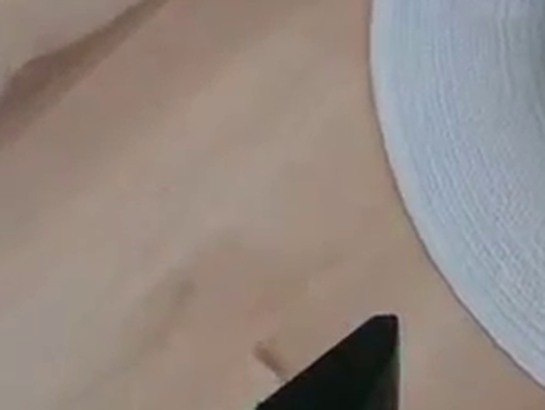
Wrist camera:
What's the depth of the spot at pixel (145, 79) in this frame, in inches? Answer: 12 in.
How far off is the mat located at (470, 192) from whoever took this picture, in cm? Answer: 29 cm.
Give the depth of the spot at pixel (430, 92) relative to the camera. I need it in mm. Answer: 306 mm.
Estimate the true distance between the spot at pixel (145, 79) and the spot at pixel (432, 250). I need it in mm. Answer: 136 mm.
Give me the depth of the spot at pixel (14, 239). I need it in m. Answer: 0.29 m.
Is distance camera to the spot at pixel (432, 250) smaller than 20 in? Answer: Yes.
